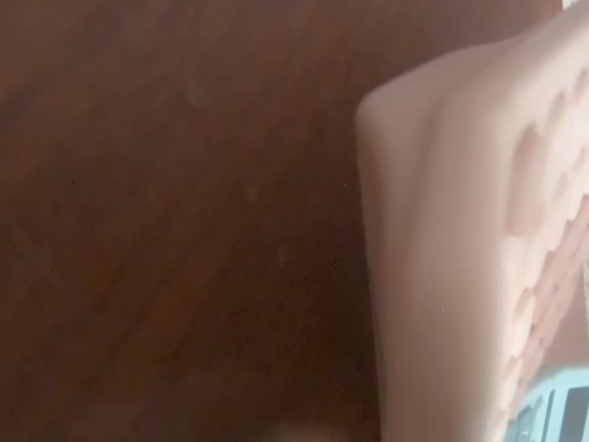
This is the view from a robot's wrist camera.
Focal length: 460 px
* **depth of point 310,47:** 0.087 m
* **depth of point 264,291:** 0.089 m
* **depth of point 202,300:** 0.080 m
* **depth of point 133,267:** 0.072 m
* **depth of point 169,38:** 0.070 m
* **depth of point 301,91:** 0.087 m
